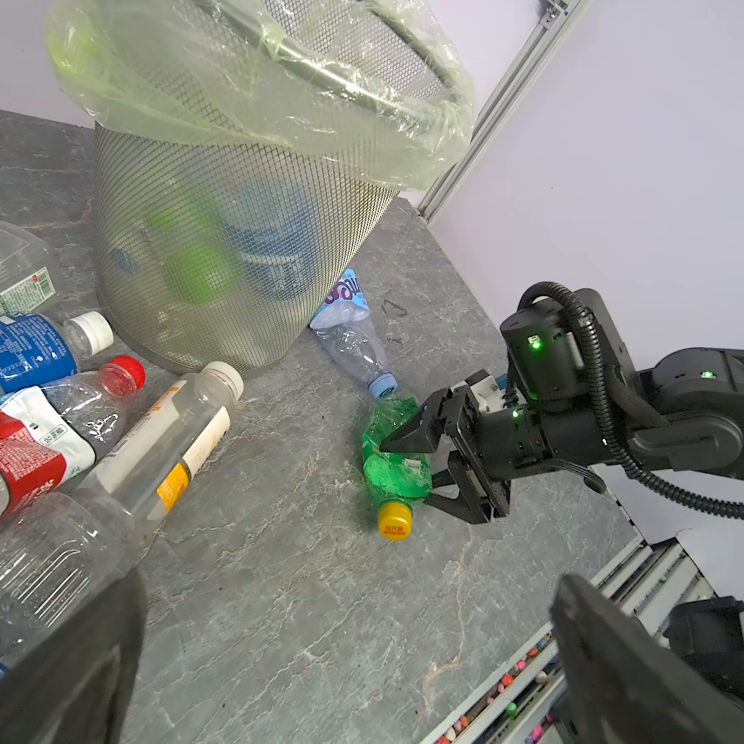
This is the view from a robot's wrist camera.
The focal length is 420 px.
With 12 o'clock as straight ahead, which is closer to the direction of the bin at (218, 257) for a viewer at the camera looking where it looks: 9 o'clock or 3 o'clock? 9 o'clock
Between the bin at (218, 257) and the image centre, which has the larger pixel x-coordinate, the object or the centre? the centre
